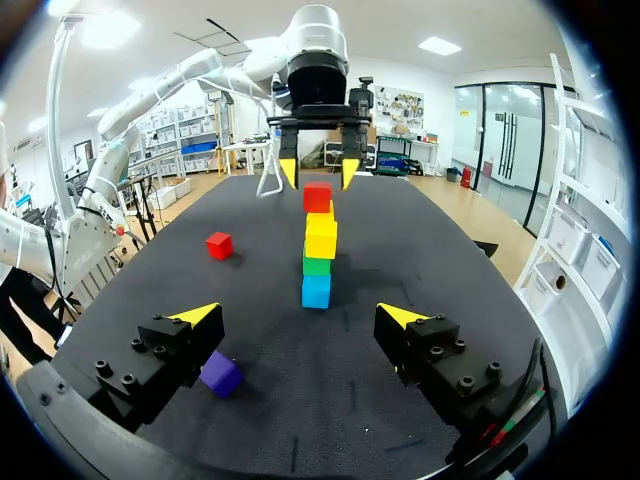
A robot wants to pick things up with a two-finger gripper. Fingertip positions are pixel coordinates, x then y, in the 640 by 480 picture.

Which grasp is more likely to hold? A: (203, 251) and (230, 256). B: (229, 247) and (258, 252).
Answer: A

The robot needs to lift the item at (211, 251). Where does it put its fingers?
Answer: [[205, 248], [235, 253]]

